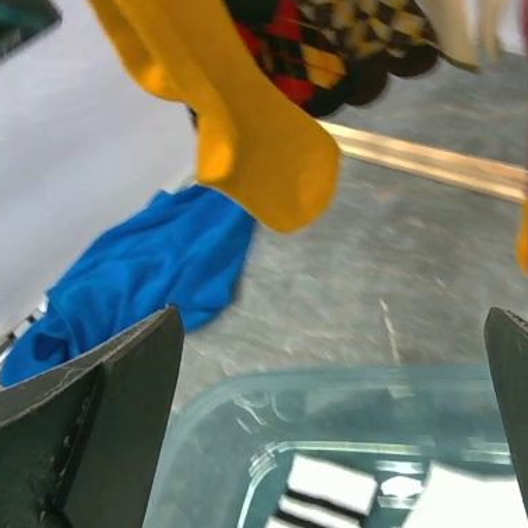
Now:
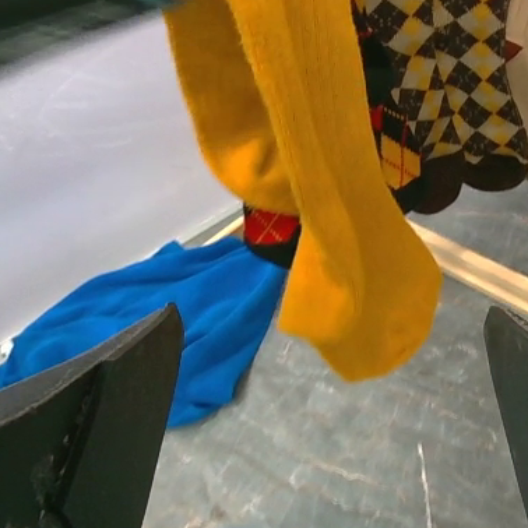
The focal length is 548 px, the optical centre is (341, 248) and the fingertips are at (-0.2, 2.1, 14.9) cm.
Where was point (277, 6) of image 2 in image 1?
out of view
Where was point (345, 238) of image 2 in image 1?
[218, 109]
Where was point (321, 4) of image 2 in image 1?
out of view
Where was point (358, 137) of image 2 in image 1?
[227, 42]
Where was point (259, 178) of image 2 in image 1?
[165, 82]
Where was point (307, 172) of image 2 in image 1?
[176, 67]
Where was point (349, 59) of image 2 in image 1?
out of view
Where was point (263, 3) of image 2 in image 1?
out of view
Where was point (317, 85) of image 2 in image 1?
[180, 9]
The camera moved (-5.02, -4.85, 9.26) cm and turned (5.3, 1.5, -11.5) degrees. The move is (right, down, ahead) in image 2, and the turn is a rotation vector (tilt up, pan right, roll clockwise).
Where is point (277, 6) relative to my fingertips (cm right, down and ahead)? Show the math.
Match in image 1: out of view, so can't triangulate
Depth by eye ≈ 14.0 cm
Right of the camera = (x - centre x) * depth / focal length = (277 - 341) * 14.0 / 548 = -1.6 cm
Down from the camera = (y - centre y) * depth / focal length = (6 - 248) * 14.0 / 548 = -6.2 cm
From the fingertips = (right, down, depth) - fingertips = (-1.6, -6.2, 14.0) - (-0.2, 2.1, 14.9) = (-1.4, -8.3, -0.9) cm
Would the fingertips close on that exact spot? no
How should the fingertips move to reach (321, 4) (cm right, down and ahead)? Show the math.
Match in image 1: out of view, so can't triangulate
Depth by eye ≈ 16.1 cm
Right of the camera = (x - centre x) * depth / focal length = (321 - 341) * 16.1 / 548 = -0.6 cm
Down from the camera = (y - centre y) * depth / focal length = (4 - 248) * 16.1 / 548 = -7.2 cm
From the fingertips = (right, down, depth) - fingertips = (-0.6, -7.2, 16.1) - (-0.2, 2.1, 14.9) = (-0.4, -9.3, 1.2) cm
Would the fingertips close on that exact spot? no
